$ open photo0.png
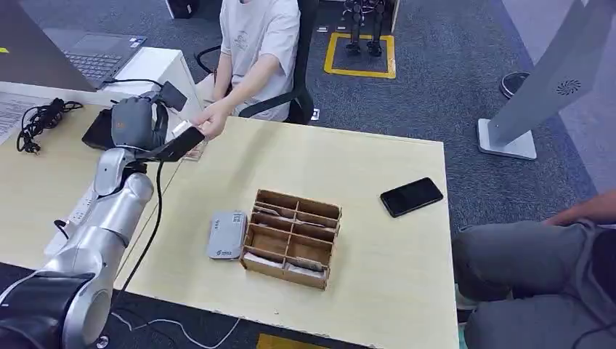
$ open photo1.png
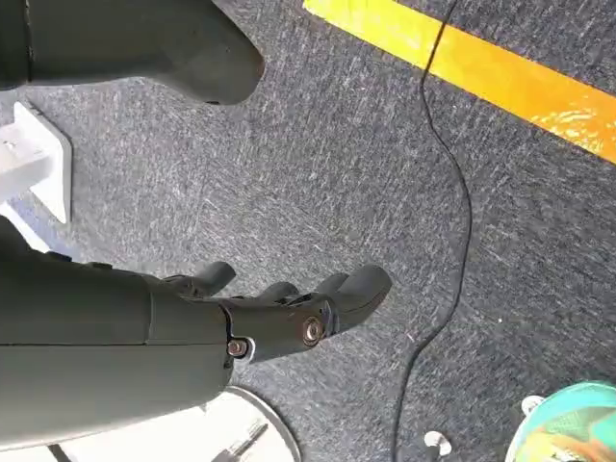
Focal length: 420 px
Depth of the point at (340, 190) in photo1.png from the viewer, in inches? Roughly 26.5 inches
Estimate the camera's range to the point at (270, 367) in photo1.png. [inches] Roughly 36.7 inches
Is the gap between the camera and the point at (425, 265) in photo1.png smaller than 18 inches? Nope
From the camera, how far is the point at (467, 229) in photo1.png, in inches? Roughly 23.2 inches
